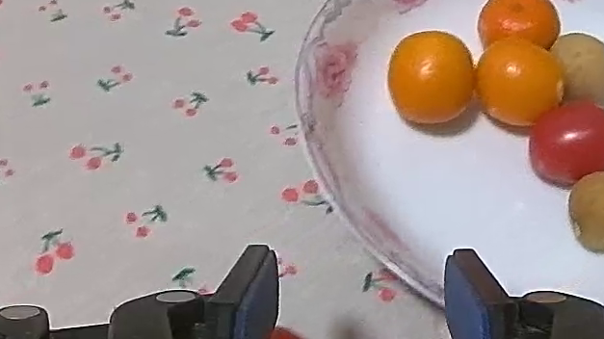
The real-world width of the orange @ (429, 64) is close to 3.3 cm.
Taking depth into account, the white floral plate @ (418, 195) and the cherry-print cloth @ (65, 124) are 14.0 cm apart.
